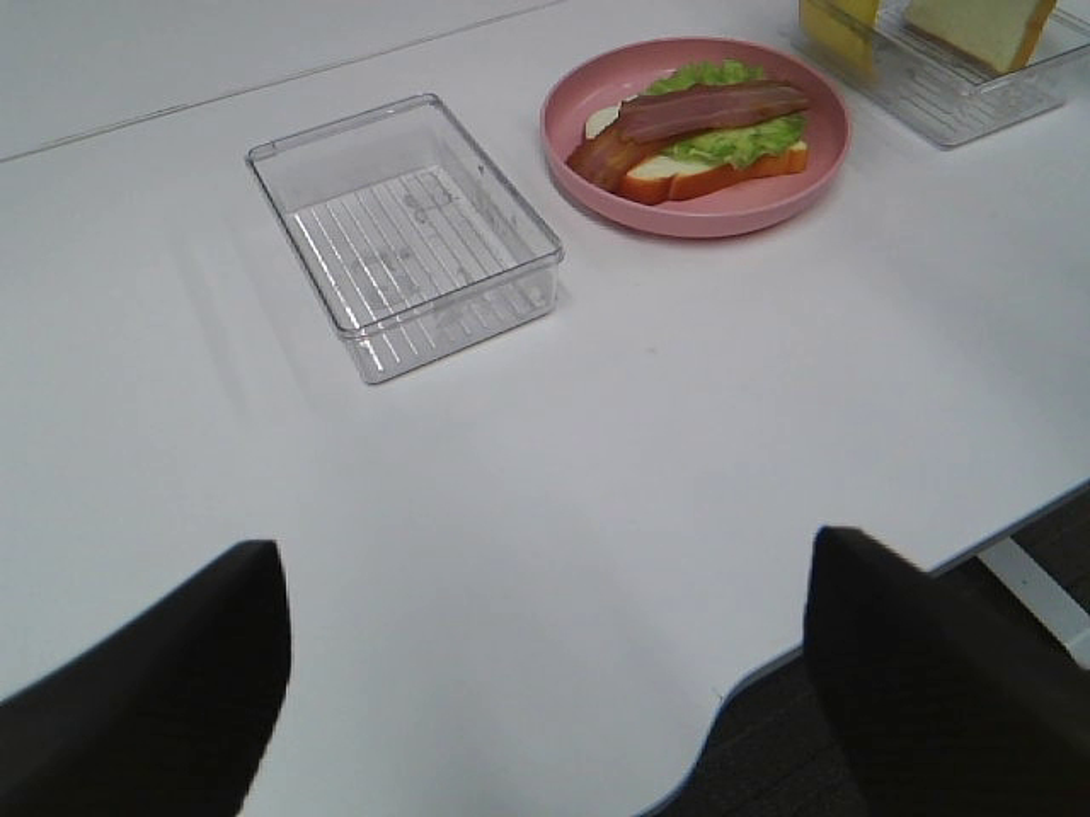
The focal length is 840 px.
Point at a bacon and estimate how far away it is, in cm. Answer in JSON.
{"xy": [656, 118], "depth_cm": 56.3}
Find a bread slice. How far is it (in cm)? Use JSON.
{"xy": [659, 179], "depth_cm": 54.5}
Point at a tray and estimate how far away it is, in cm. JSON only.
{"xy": [426, 254], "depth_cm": 54.0}
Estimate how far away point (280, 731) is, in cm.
34.9
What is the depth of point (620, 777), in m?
0.332
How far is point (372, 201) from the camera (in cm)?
57.7
